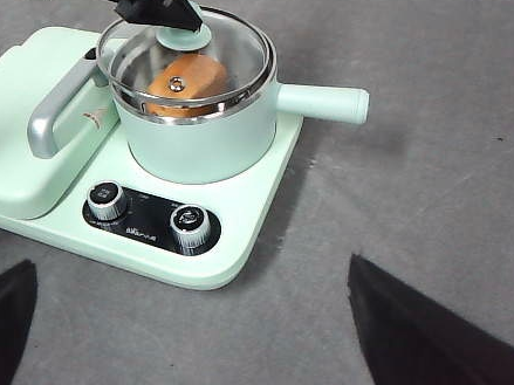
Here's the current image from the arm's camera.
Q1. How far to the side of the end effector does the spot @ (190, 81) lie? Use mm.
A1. Left 2 mm.

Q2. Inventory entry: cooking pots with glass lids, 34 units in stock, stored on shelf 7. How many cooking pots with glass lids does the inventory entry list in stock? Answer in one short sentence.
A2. The entry lists 34 units in stock.

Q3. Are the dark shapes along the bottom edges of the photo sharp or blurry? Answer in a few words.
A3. Blurry and out of focus.

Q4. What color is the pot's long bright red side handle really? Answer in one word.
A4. Green

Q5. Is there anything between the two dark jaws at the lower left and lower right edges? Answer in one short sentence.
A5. No, there is only bare grey surface between those two jaws.

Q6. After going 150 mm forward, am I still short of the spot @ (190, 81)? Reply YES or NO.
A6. YES.

